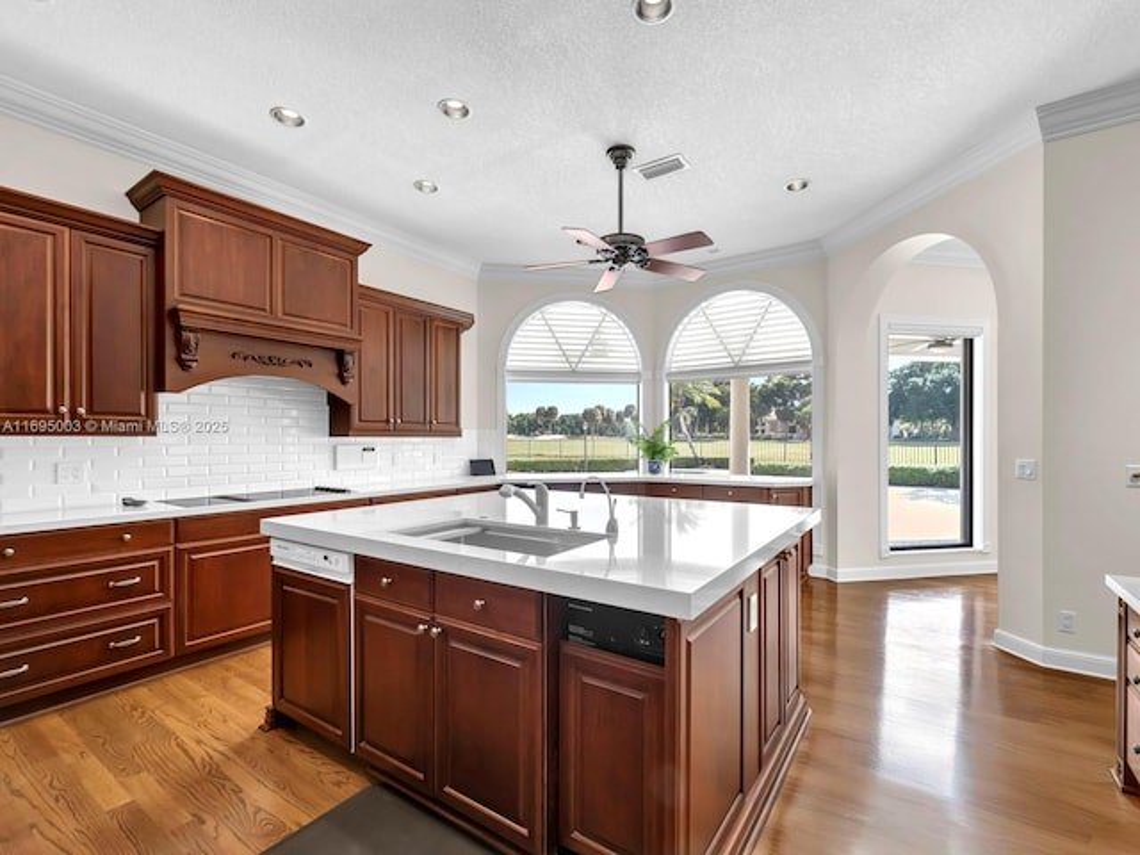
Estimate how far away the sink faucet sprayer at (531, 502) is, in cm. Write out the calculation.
Opposite edges: (498, 493), (548, 493)
Actual span ≈ 21.7 cm
Apparent span = 548 - 498 = 50 px
Focal length ≈ 560 px
Depth = focal length · actual span / apparent span = 560 · 21.7 / 50 = 243.0 cm
